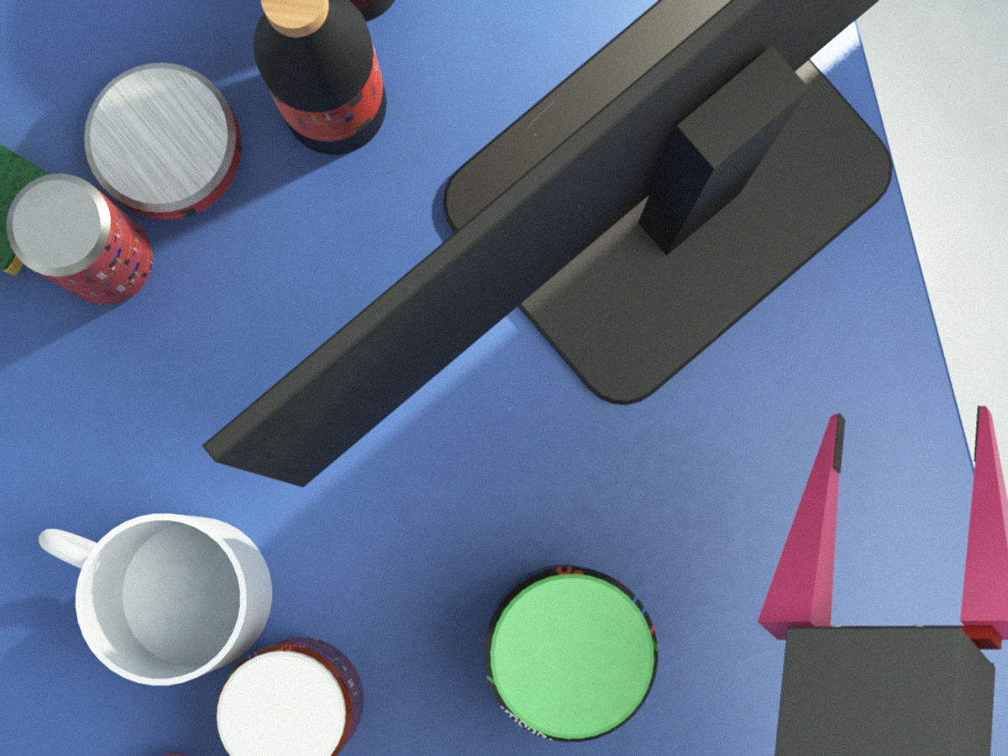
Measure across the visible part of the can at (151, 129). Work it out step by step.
Real size ≈ 8.8 cm
Opposite edges: (107, 84), (219, 197)
Apparent size = √((219 - 107)² + (197 - 84)²) = 159 px
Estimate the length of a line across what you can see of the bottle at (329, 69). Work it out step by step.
Real size ≈ 5.8 cm
Opposite edges: (267, 86), (376, 57)
Apparent size = √((376 - 267)² + (86 - 57)²) = 113 px
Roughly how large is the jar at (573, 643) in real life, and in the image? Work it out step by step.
Real size ≈ 8.7 cm
Opposite edges: (543, 737), (598, 571)
Apparent size = √((598 - 543)² + (737 - 571)²) = 175 px
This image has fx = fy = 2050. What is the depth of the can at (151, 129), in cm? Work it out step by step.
Depth = focal length × real size / apparent size = 2050 × 8.8 / 159 = 113.5 cm
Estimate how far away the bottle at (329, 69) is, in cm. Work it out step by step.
Depth = focal length × real size / apparent size = 2050 × 5.8 / 113 = 105.2 cm
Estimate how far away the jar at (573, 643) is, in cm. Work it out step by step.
Depth = focal length × real size / apparent size = 2050 × 8.7 / 175 = 101.9 cm
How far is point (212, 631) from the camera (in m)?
1.153
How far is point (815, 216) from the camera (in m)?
1.166
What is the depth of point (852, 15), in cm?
106.3
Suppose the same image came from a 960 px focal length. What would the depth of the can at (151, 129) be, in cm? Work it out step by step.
Depth = focal length × real size / apparent size = 960 × 8.8 / 159 = 53.1 cm
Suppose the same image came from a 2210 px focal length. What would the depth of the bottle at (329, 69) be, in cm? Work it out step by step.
Depth = focal length × real size / apparent size = 2210 × 5.8 / 113 = 113.4 cm
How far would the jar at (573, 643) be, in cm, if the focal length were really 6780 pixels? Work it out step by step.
Depth = focal length × real size / apparent size = 6780 × 8.7 / 175 = 337.1 cm
